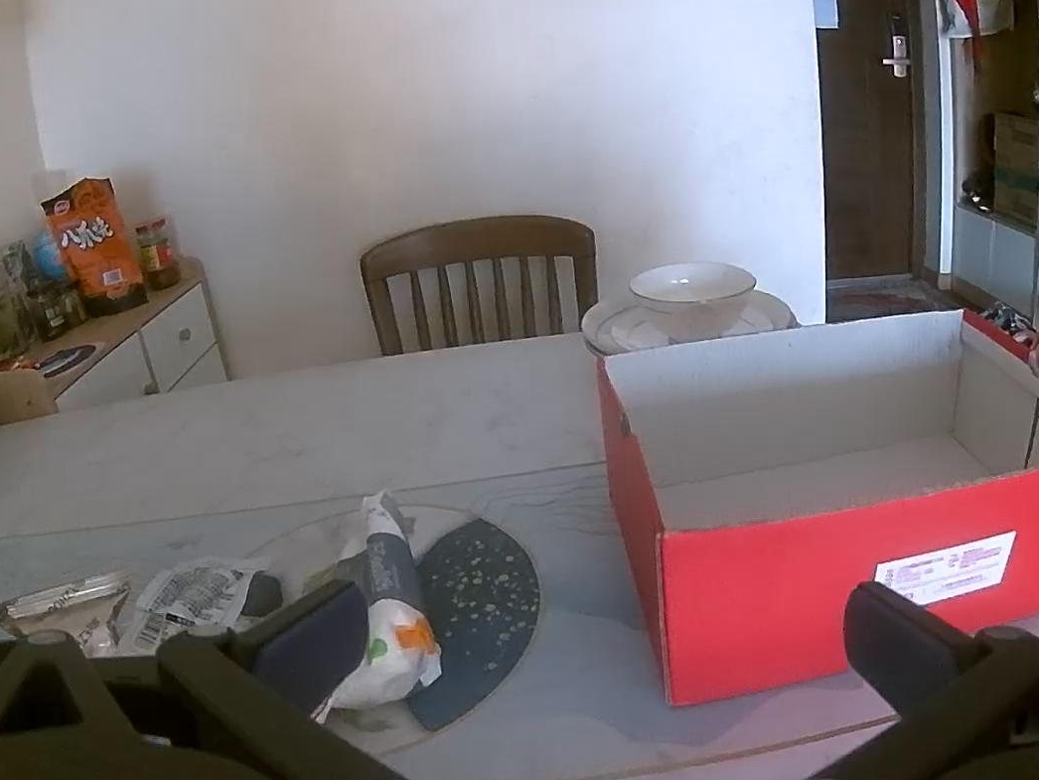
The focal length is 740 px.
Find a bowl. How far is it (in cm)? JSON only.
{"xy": [699, 299], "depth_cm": 63.4}
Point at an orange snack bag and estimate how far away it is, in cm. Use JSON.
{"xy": [86, 223], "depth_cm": 107.9}
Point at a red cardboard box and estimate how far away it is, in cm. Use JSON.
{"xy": [776, 470], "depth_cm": 53.0}
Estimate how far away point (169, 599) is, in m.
0.362
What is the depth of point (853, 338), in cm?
49.8
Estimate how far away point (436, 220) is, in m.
1.373
